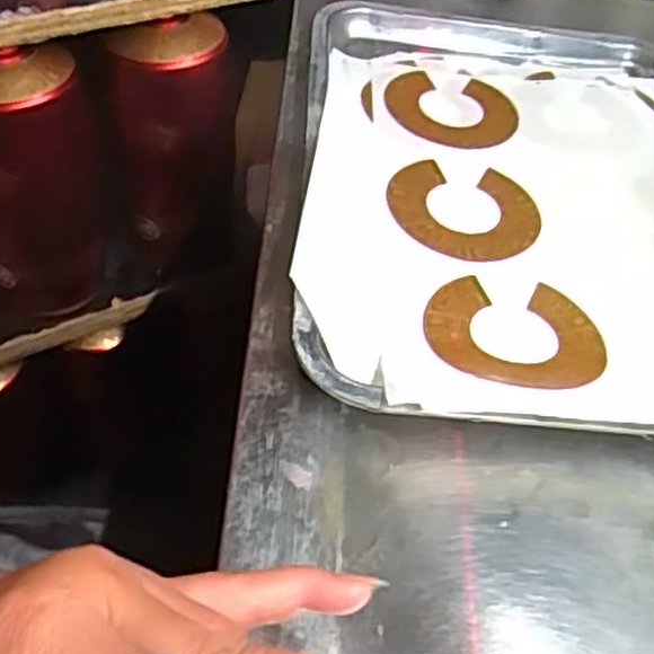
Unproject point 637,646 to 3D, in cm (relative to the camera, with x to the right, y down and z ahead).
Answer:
(11.3, 11.6, 30.6)

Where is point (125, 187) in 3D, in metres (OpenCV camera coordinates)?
(-0.128, -0.090, 0.532)

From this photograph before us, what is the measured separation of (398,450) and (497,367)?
0.061m

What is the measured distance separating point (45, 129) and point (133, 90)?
56 millimetres

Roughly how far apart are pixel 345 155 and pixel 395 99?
0.079 m

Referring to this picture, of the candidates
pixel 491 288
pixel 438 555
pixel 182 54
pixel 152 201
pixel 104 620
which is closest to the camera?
pixel 104 620

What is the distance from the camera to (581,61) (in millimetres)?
573

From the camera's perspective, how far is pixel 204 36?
0.498 meters

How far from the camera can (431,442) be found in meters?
0.354

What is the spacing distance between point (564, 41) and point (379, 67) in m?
0.145

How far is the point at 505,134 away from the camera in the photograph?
50.9 centimetres

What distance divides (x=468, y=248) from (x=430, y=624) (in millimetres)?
203

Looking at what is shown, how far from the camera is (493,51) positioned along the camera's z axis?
1.866 feet

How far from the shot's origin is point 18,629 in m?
0.197

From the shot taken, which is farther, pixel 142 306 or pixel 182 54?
pixel 142 306

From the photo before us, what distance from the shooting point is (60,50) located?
0.471m

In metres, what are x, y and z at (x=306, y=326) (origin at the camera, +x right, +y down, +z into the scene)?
(-0.009, -0.001, 0.360)

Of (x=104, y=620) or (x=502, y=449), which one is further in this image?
(x=502, y=449)

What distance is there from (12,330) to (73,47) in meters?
0.186

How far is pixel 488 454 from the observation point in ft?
1.158

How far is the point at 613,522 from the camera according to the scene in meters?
0.339

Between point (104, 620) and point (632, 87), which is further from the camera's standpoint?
point (632, 87)

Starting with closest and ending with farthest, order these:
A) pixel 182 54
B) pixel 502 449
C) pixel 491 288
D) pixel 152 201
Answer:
pixel 502 449 → pixel 491 288 → pixel 182 54 → pixel 152 201
